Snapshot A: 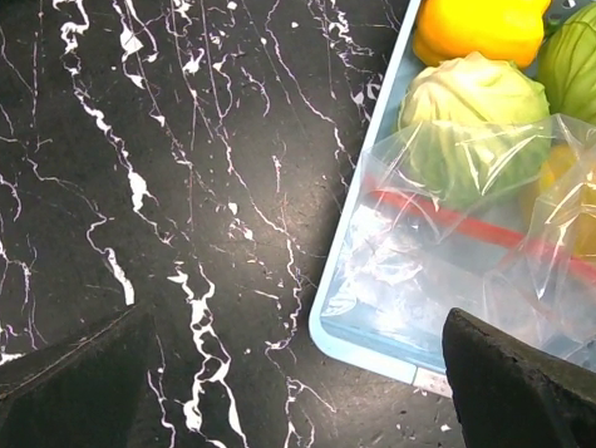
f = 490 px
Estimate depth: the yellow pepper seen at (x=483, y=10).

Around 31.8 cm.

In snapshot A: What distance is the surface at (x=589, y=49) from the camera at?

Around 29.6 cm.

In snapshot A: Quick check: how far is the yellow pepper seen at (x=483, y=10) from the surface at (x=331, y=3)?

Around 11.7 cm.

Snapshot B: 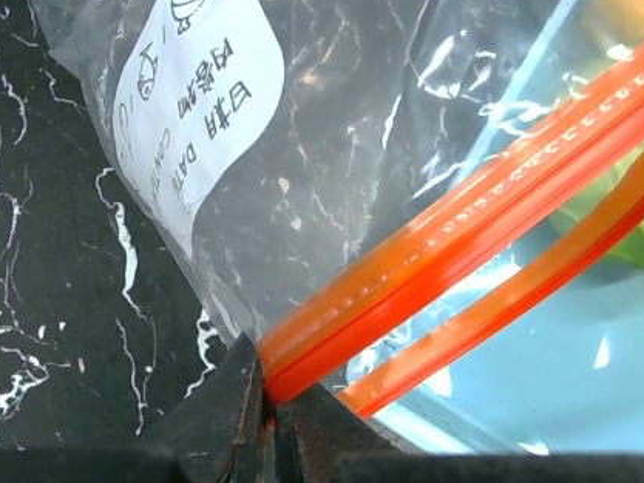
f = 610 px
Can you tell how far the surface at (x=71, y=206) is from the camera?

Around 32.4 cm.

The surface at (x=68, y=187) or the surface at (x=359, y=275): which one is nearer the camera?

The surface at (x=359, y=275).

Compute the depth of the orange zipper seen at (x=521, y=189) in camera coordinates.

Around 8.9 cm.

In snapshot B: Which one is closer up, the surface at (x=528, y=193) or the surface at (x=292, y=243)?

The surface at (x=528, y=193).

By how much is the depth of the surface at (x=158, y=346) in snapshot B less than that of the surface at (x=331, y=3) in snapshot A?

6.2 cm.

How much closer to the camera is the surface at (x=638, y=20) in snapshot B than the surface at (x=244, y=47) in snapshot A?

7.4 cm.

